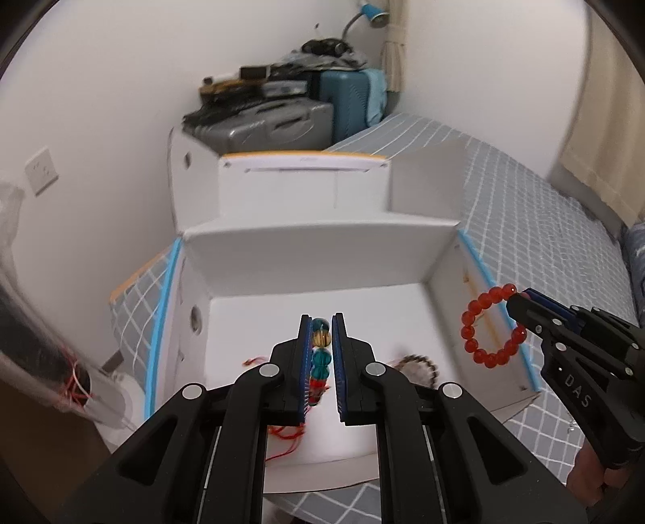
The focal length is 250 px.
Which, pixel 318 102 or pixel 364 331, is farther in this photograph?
pixel 318 102

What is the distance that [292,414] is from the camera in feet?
0.21

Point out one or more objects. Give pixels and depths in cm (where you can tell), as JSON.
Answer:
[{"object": "multicoloured bead bracelet", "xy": [321, 351]}, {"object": "open white box", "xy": [323, 242], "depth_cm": 27.5}, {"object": "brown bead bracelet", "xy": [415, 363]}, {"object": "plastic bag", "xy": [24, 323]}]

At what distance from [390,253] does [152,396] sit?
11.64 inches

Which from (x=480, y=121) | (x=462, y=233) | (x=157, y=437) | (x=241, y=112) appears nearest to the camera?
(x=157, y=437)

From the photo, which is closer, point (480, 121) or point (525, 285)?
point (525, 285)

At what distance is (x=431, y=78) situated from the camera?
0.82m

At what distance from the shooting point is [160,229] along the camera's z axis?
699 mm

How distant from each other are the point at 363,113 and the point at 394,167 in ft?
1.82

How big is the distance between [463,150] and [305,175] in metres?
0.29

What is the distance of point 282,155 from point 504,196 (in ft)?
2.46

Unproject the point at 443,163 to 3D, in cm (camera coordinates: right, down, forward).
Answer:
(18.0, -14.8, 30.9)

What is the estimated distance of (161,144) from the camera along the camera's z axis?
0.55 metres

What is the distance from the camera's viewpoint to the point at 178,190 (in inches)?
9.11

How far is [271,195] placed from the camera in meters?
0.45

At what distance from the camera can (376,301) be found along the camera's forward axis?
0.34 meters

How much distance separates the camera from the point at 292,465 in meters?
0.20

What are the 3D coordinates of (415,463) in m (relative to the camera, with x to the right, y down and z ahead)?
(0.022, 0.047, 0.041)
